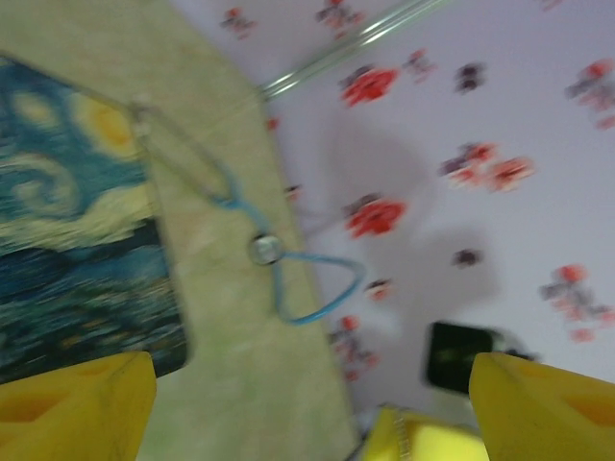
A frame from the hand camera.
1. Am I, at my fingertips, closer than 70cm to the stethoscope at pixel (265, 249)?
yes
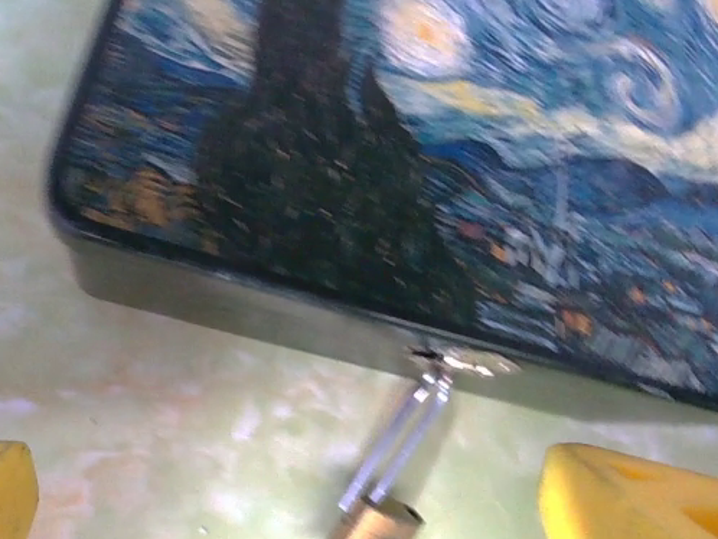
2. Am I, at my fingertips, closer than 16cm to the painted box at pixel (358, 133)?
yes
